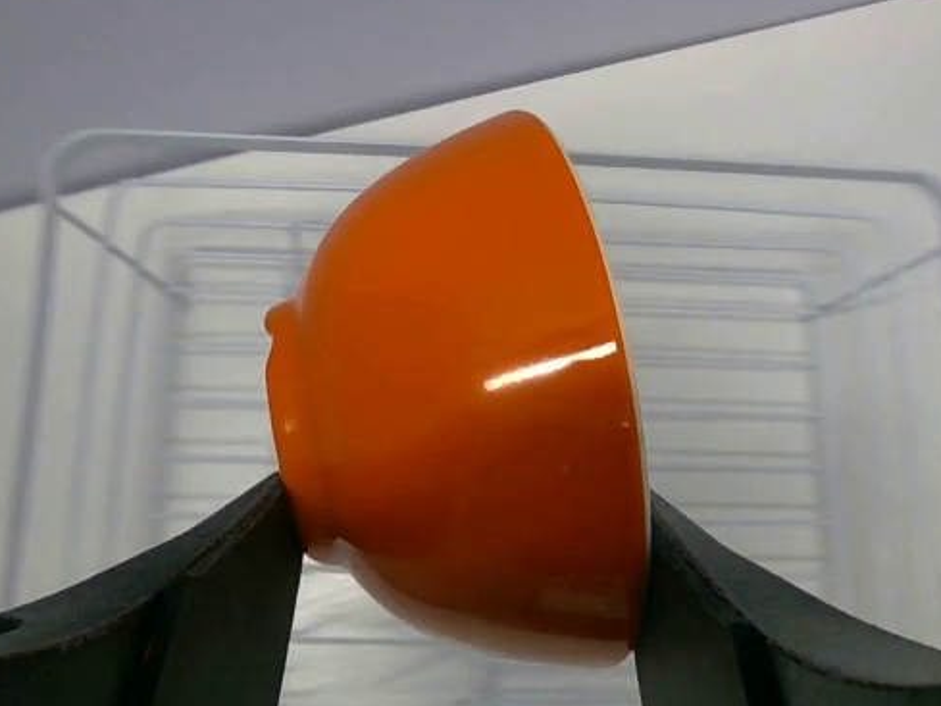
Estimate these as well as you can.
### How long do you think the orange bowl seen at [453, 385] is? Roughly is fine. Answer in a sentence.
I'd say 9 cm.

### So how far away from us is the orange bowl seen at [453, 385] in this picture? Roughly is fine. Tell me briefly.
11 cm, roughly.

